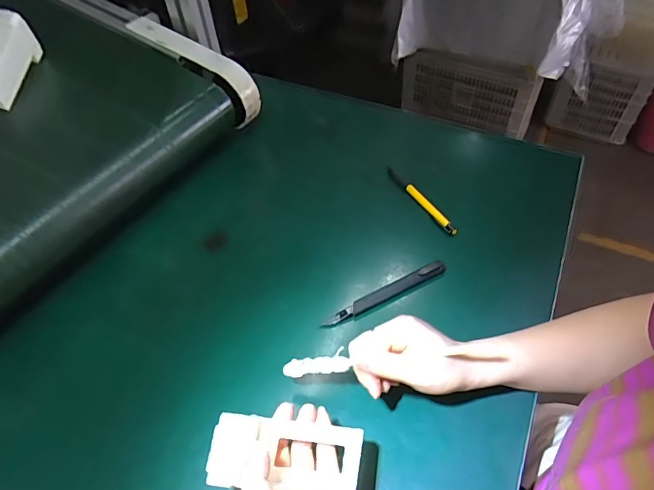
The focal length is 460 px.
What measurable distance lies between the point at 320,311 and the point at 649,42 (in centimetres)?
173.2

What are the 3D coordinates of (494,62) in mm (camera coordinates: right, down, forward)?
(614, -652, 1658)

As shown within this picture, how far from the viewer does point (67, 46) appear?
64.2 cm

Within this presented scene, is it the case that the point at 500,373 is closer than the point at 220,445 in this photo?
No

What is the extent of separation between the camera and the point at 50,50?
0.634 metres

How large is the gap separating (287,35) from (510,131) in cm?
99.2

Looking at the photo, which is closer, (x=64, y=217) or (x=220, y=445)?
(x=220, y=445)

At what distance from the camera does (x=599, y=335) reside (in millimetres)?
385

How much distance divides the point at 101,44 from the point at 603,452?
71.2cm

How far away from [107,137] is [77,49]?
16.6 cm

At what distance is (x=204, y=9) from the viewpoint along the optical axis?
0.694m

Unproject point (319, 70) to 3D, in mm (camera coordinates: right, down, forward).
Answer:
(-15, -750, 2106)

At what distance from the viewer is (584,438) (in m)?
0.278

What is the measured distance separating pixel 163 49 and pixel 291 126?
18.6 cm

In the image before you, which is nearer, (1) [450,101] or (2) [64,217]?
(2) [64,217]

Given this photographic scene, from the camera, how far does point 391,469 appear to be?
0.383 metres

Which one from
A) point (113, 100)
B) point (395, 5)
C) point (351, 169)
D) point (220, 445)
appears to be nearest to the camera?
point (220, 445)

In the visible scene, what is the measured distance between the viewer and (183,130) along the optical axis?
0.599m

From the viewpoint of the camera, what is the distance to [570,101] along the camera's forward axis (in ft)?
5.732

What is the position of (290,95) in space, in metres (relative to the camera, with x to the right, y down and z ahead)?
(-0.049, -0.222, 0.731)

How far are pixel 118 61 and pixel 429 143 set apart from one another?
1.360 feet

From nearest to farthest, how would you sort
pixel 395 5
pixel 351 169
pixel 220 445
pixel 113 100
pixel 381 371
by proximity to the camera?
pixel 220 445 < pixel 381 371 < pixel 113 100 < pixel 351 169 < pixel 395 5

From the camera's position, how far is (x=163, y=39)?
658 millimetres
